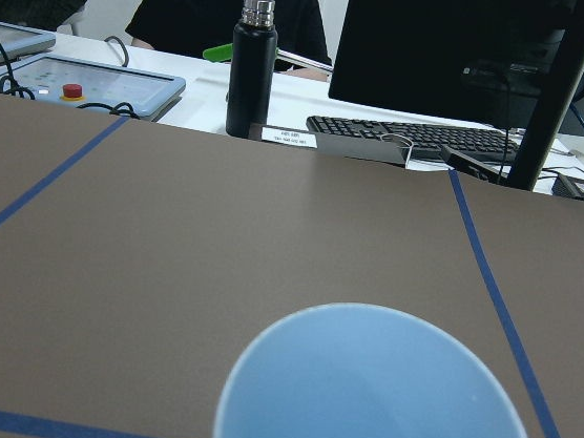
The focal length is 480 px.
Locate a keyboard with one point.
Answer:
(411, 134)

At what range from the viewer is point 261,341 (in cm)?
16.7

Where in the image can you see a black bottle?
(251, 68)

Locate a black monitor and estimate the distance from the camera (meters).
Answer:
(466,36), 0.620 meters

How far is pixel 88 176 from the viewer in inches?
18.18

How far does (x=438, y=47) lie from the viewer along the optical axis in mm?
627

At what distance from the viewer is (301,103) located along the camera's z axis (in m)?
1.035

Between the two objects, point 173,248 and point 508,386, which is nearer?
point 508,386

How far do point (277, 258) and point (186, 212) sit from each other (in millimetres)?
98

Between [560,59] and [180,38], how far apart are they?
1010 mm

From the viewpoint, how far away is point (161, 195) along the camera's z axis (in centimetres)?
45.1

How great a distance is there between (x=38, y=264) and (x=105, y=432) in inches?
5.94

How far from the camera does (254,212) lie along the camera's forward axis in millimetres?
450

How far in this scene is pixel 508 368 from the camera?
0.329 meters

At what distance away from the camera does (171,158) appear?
0.517 m

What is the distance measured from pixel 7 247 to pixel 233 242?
165mm

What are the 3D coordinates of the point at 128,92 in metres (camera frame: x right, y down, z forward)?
(-0.287, -0.222, 0.858)

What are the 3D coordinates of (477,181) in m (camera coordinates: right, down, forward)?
(0.225, -0.046, 0.581)

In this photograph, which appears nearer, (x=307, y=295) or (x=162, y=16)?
(x=307, y=295)

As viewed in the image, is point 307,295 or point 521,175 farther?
point 521,175
